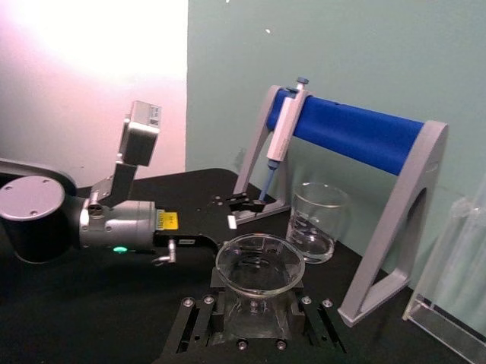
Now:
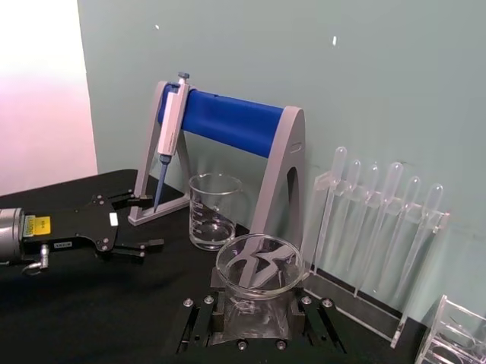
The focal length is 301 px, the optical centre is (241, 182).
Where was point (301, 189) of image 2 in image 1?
[425, 212]
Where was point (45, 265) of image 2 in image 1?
[173, 260]
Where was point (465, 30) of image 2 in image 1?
out of view
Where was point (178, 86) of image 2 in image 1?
[296, 91]
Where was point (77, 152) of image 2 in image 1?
[170, 147]
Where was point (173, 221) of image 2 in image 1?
[266, 226]
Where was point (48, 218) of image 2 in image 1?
[175, 214]
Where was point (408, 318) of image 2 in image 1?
out of view
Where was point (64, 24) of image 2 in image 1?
[174, 28]
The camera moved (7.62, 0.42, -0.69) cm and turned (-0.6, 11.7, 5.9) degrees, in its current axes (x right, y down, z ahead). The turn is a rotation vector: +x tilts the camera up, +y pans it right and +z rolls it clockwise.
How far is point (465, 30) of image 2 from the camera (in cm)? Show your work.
Match in image 1: out of view, so can't triangulate
Depth by eye ≈ 31.4 cm
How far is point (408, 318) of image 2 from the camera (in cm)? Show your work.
Match in image 1: out of view, so can't triangulate
Depth by eye ≈ 42.6 cm
